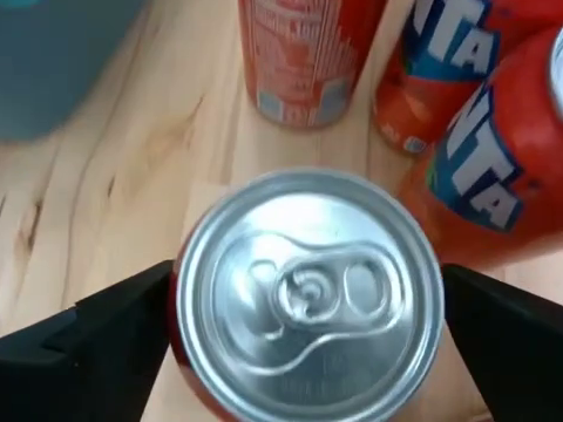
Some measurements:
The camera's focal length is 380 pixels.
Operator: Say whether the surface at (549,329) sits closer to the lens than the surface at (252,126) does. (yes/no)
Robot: yes
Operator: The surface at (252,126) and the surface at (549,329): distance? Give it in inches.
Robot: Measured in 3D, the distance from the surface at (252,126) to the surface at (549,329) is 7.2 inches.
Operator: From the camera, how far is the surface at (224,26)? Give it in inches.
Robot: Relative to the camera, the surface at (224,26) sits at a depth of 9.7 inches.
